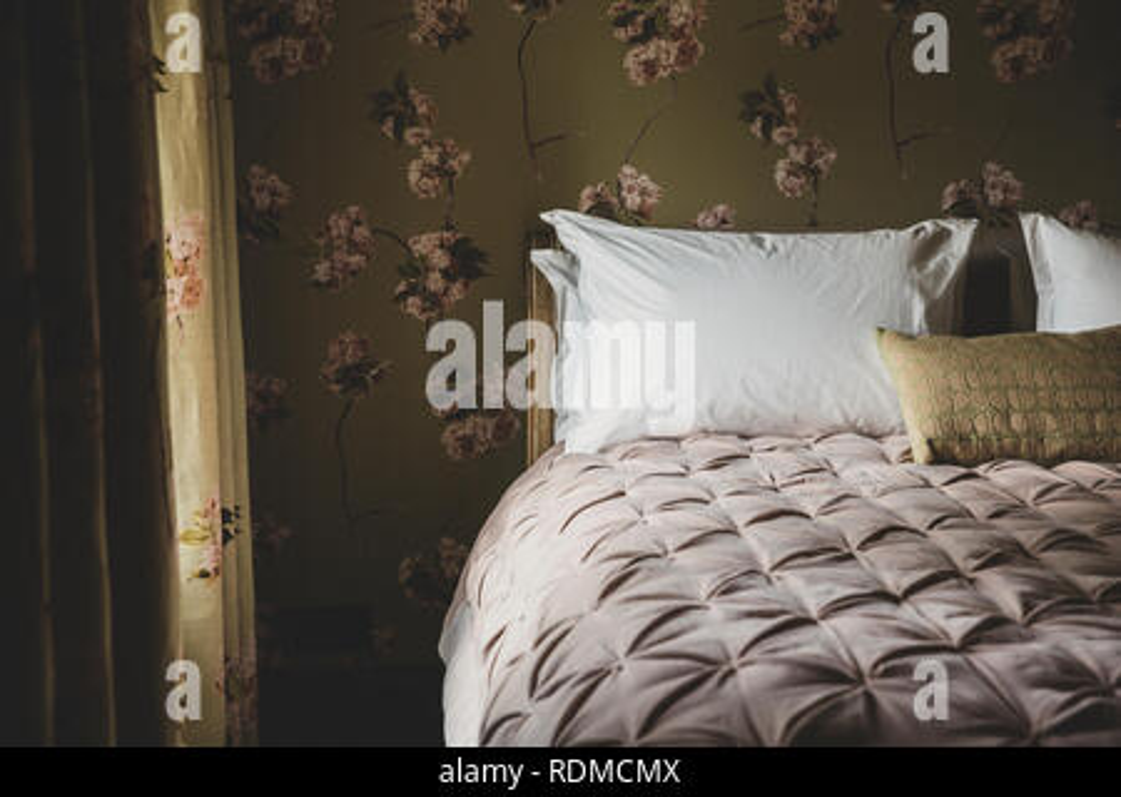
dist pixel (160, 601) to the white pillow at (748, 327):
115 cm
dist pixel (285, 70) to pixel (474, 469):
85 cm
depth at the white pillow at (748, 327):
261 cm
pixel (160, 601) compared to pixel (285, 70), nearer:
pixel (160, 601)
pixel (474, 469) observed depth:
301 cm
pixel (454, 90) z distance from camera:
293 cm
